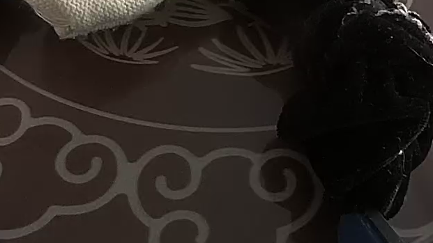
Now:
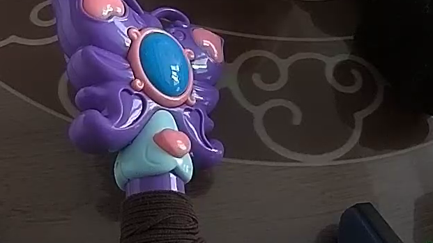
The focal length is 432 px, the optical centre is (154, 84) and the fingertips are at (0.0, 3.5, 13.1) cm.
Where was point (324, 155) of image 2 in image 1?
out of view
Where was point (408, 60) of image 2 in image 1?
[338, 163]
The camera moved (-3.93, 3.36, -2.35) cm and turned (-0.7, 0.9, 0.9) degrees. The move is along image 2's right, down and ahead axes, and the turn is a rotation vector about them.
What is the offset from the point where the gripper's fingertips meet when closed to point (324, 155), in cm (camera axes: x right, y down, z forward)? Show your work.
In image 1: out of view, so can't triangulate
Depth by eye ≈ 14.6 cm
Right of the camera ≈ 6.1 cm
Down from the camera ≈ 2.6 cm
Offset = (right, down, depth) - fingertips = (6.1, 2.6, 14.6) - (0.0, 3.5, 13.1) = (6.1, -0.9, 1.5) cm
Would the fingertips close on that exact spot? no
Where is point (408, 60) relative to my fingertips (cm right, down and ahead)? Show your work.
In image 1: (338, 163)
Lens distortion: too large to triangulate
Depth by eye ≈ 14.5 cm
Right of the camera ≈ 9.8 cm
Down from the camera ≈ -0.9 cm
Offset = (right, down, depth) - fingertips = (9.8, -0.9, 14.5) - (0.0, 3.5, 13.1) = (9.8, -4.4, 1.4) cm
Would the fingertips close on that exact spot? no
